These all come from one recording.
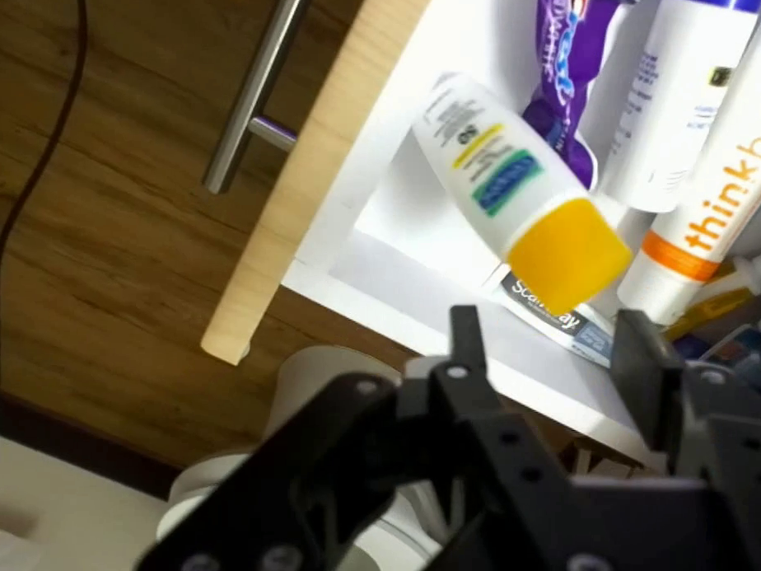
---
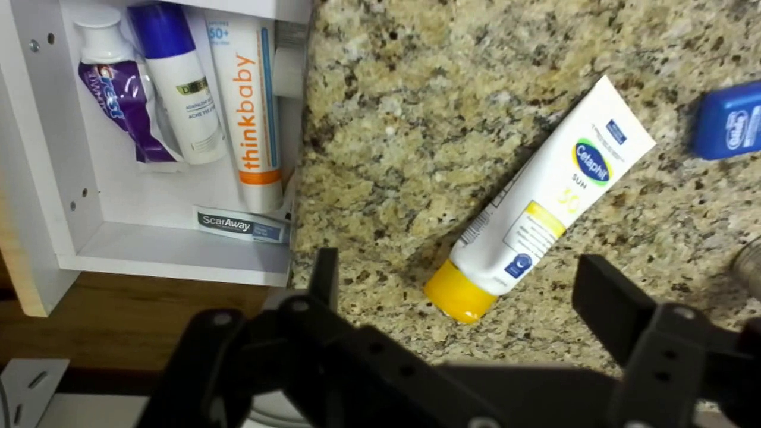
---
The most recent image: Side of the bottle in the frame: left.
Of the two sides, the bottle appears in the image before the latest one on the right.
